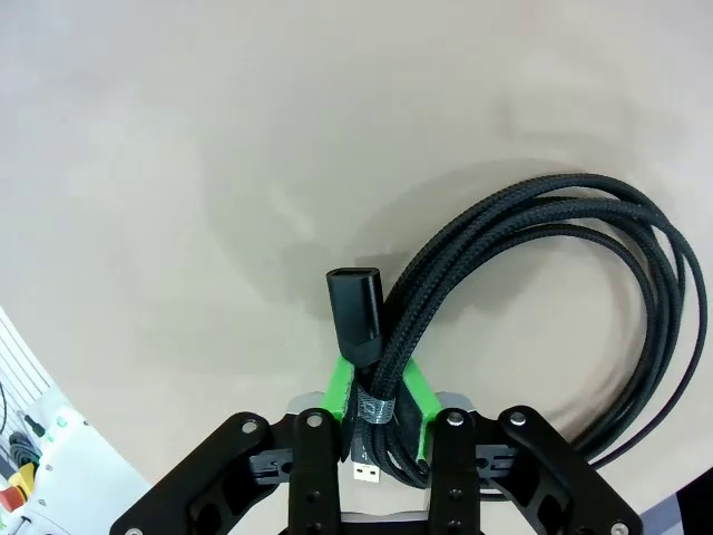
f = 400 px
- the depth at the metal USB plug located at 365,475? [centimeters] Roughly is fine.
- I'd say 19 cm.
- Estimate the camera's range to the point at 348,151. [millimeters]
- Approximately 133 mm.
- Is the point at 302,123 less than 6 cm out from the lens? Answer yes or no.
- no
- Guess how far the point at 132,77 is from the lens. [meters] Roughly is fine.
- 0.13 m or so.
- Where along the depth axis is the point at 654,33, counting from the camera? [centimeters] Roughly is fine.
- Maybe 10 cm.
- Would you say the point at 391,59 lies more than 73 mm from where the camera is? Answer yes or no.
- yes
